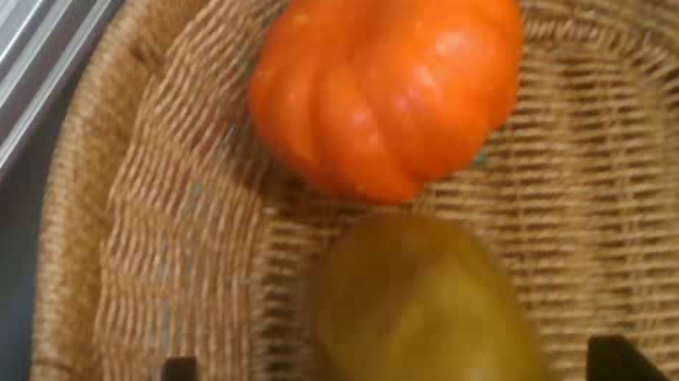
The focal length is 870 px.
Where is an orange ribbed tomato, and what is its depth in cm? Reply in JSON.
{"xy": [387, 63], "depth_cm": 24.2}
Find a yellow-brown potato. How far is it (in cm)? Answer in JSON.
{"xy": [433, 358], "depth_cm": 23.0}
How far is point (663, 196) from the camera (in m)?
0.279
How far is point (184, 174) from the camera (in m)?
0.293
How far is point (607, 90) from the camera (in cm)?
29.4
